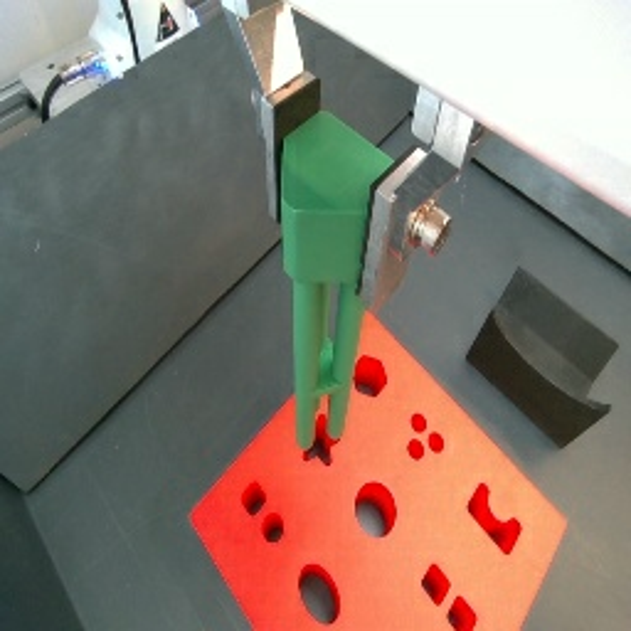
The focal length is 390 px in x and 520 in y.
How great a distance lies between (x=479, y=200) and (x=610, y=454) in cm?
28.7

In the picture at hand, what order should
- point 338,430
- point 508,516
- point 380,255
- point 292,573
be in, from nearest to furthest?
point 380,255
point 338,430
point 292,573
point 508,516

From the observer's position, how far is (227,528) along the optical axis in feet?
1.039

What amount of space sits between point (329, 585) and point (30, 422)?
11.79 inches

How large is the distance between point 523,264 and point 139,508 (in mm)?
502

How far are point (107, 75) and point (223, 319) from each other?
32.5cm

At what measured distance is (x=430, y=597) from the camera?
329mm

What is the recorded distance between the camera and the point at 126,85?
1.289 ft

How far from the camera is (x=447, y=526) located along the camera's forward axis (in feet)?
1.050

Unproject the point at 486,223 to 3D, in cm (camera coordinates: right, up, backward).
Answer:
(24.8, 9.9, -53.2)

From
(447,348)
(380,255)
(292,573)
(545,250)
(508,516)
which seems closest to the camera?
(380,255)

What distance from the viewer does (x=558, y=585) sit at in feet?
1.135

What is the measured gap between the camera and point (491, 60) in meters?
0.065

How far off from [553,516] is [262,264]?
364mm

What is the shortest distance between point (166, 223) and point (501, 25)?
0.408 m

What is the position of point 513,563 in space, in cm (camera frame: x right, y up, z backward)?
(16.6, -14.9, -30.9)

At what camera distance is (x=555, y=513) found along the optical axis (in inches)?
12.82

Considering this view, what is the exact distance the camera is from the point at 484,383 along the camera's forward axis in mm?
430

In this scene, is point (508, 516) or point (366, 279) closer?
point (366, 279)

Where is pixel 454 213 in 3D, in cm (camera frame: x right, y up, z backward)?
(20.6, 11.1, -54.0)

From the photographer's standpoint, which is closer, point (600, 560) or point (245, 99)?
point (600, 560)

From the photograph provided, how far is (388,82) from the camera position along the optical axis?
1.920ft

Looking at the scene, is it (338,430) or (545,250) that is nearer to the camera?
(338,430)
